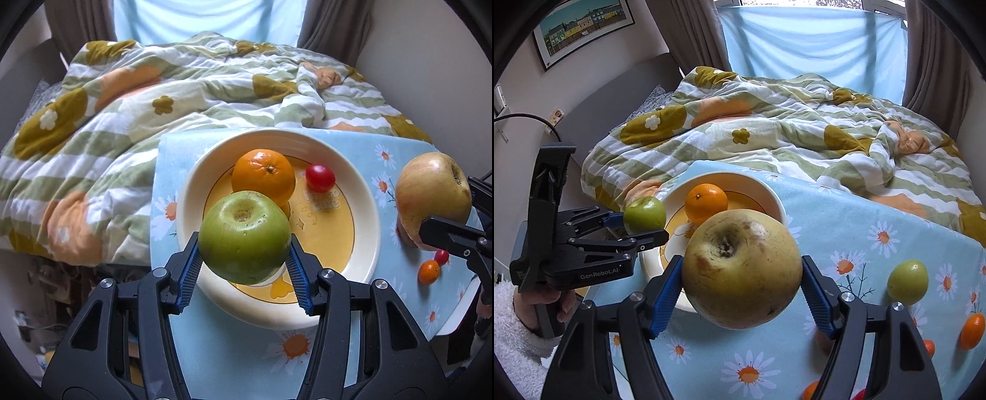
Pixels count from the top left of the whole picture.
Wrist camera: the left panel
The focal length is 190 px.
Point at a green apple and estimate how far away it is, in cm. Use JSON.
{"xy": [244, 237], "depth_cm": 8.3}
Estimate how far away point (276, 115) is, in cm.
48.1
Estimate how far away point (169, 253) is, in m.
0.164
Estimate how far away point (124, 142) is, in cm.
44.3
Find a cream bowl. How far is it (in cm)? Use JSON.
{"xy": [366, 212], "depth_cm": 17.6}
